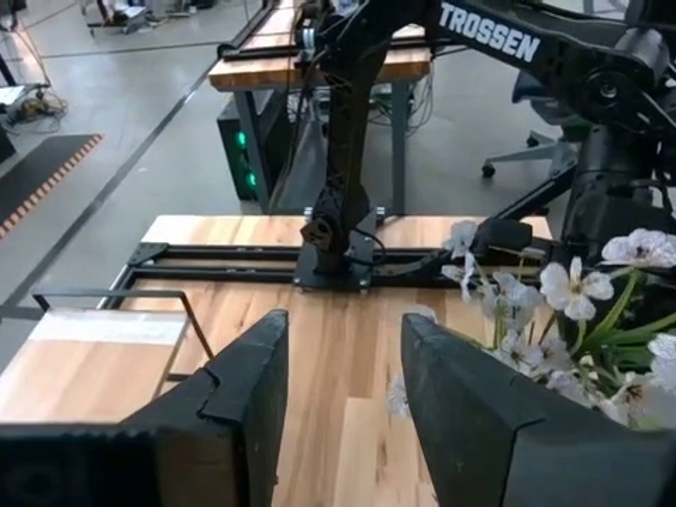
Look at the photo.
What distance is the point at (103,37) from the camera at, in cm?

About 503.1cm

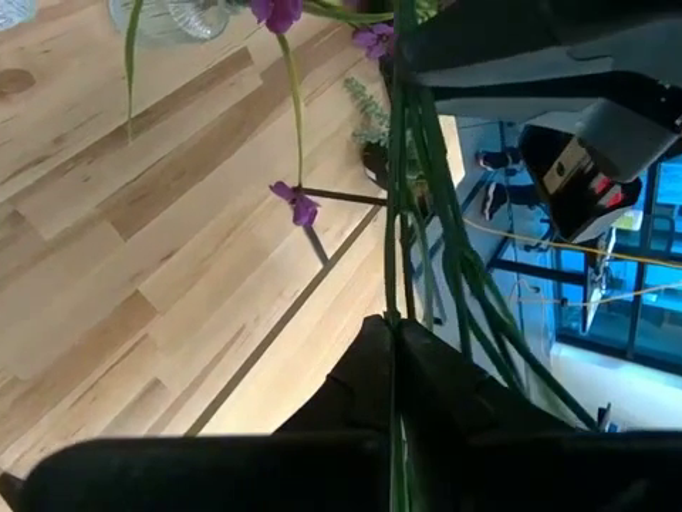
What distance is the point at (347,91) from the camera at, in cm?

About 63.5cm

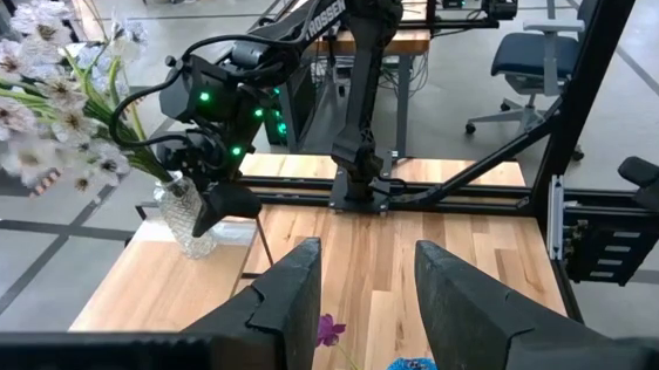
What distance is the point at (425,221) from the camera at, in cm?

About 78.0cm

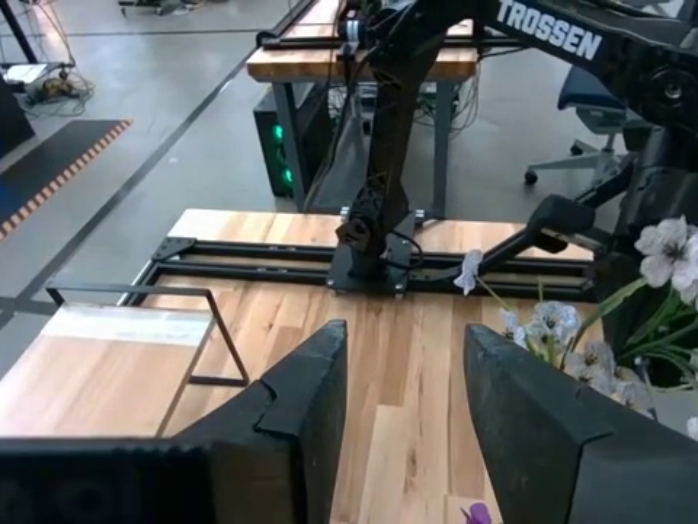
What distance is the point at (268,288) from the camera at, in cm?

About 78.1cm

